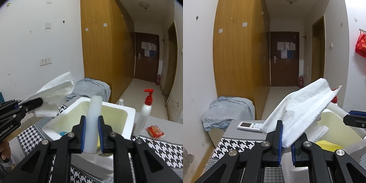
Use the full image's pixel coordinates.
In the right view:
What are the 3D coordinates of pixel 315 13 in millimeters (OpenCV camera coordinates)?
(971, -2016, 2030)

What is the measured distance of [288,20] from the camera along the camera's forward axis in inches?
128.28

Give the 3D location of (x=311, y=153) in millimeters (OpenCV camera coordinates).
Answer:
(25, 43, 62)

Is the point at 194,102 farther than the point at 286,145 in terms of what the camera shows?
Yes

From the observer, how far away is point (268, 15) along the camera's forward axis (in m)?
2.522

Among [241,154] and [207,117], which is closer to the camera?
[241,154]

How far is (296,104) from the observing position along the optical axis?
0.120 metres

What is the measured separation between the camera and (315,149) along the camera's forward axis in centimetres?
6.6

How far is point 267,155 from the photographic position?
67 mm

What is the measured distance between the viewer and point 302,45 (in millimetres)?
3514

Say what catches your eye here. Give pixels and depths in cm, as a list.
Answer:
- folded white paper towel (302, 106): 11.3 cm

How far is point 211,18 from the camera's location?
1.014 meters

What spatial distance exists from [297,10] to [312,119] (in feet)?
11.383

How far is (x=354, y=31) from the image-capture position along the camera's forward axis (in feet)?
3.196

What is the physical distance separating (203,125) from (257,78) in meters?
1.085

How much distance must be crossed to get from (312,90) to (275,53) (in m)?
3.778

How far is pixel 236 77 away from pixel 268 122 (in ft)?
4.475

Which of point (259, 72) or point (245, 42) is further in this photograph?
point (259, 72)
